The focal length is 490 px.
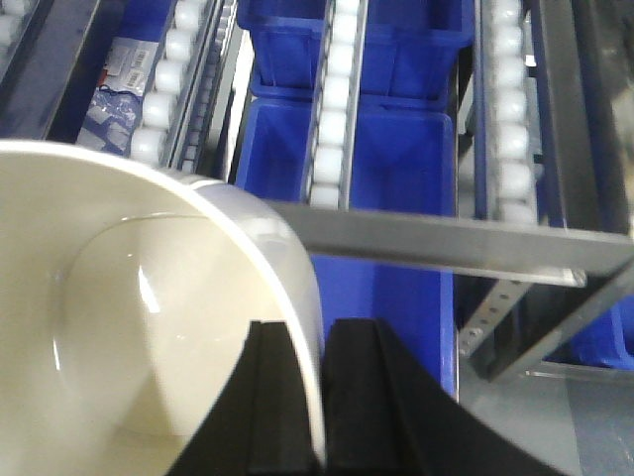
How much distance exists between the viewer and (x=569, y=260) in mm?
368

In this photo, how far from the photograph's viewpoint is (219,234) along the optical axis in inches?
6.46

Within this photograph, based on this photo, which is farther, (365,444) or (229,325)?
(229,325)

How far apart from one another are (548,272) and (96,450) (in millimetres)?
355

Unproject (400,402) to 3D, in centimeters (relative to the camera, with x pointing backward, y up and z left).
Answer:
(-8.1, -3.0, -1.4)

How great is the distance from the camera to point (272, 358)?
0.317 feet

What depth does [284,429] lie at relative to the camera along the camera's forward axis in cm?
7.9

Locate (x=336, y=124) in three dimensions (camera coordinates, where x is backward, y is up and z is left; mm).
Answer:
(-413, 81, -16)

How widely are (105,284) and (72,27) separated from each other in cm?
34.4

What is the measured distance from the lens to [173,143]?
425 mm

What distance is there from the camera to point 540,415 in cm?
98.7

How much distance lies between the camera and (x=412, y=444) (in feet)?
0.230

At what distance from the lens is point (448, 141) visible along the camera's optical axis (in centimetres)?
82.5

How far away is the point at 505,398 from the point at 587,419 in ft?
0.518

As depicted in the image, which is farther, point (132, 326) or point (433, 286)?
point (433, 286)

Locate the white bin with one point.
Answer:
[119,327]

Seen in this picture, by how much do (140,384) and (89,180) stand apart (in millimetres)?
80

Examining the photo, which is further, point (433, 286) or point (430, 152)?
point (430, 152)
